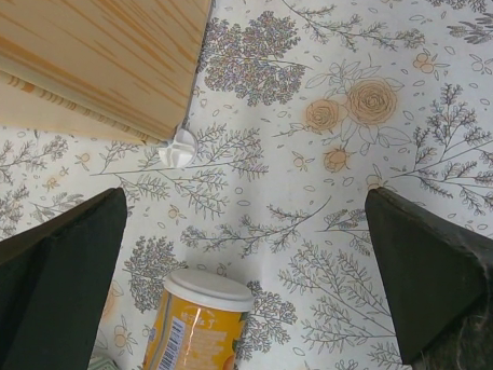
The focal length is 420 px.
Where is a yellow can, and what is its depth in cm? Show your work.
Location: (205, 306)
Endpoints: (154, 325), (235, 347)
Apparent span = √((235 − 154)² + (347 − 325)²) = 84 px
Real span ≈ 5.8 cm
Distance from the camera = focal length × real span / apparent span = 420 × 5.8 / 84 = 29.0 cm
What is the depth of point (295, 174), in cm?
34.7
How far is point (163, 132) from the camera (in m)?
0.343
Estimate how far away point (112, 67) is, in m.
0.268
